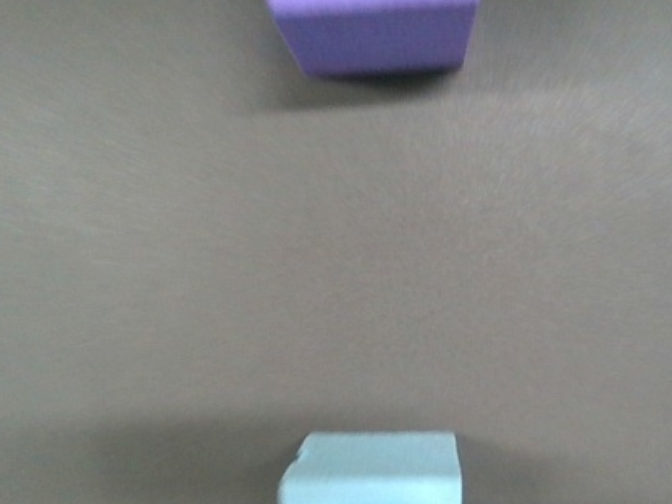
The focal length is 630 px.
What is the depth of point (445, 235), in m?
0.245
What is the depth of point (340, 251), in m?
0.246
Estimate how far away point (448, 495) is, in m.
0.185
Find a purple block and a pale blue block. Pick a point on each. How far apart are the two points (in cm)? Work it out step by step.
Purple block: pixel (354, 12), depth ~ 18.7 cm
Pale blue block: pixel (369, 501), depth ~ 18.4 cm
Offset in the image plane ~ 14.7 cm
Depth offset = 18.7 - 18.4 = 0.3 cm
Distance = sqrt(offset in the image plane**2 + depth offset**2) = sqrt(14.7**2 + 0.3**2) = 14.7 cm
